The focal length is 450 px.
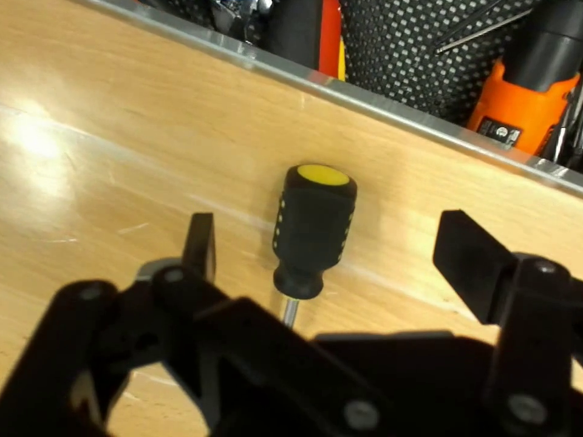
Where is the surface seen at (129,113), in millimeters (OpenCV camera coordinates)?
(-78, -51, 210)

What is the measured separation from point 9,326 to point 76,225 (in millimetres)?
99

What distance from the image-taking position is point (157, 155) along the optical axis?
21.8 centimetres

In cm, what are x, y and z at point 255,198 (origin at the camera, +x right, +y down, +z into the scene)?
(-1.8, -1.0, 22.4)

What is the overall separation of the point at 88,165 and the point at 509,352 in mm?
207

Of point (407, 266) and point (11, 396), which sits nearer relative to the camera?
point (11, 396)

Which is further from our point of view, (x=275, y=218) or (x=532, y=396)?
(x=275, y=218)

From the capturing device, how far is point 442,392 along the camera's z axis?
0.267 ft

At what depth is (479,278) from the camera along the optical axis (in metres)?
0.136

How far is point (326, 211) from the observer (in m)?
0.189

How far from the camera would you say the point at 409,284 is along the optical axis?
24.0cm

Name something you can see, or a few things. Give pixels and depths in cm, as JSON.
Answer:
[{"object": "black handle", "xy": [315, 224], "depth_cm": 19.2}]

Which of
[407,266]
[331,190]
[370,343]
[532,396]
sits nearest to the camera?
[532,396]

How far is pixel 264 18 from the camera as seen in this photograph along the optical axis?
284 mm

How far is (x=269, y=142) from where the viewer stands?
0.211 m

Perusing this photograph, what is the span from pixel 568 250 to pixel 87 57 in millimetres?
246

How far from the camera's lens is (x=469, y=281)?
0.465ft

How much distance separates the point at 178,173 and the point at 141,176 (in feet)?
0.066
